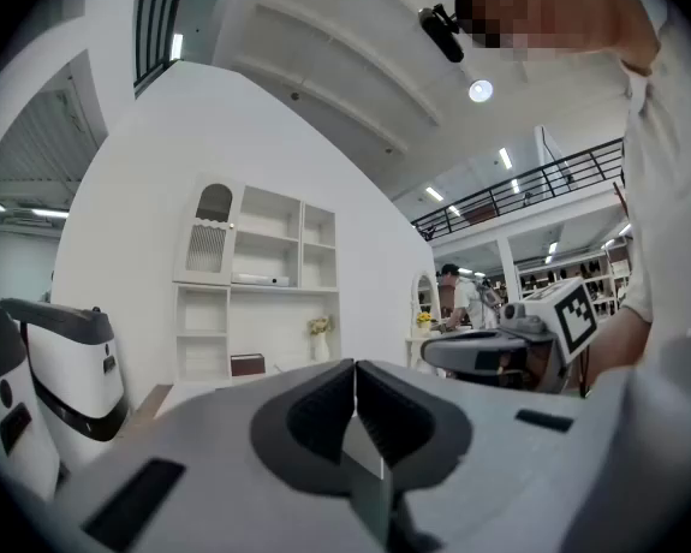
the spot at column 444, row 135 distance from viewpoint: 3.8 meters.
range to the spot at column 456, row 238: 3.8 meters.
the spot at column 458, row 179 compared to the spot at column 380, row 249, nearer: The spot at column 380, row 249.
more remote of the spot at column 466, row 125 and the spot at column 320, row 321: The spot at column 466, row 125.
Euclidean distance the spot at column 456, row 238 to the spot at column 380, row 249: 3.0 meters.
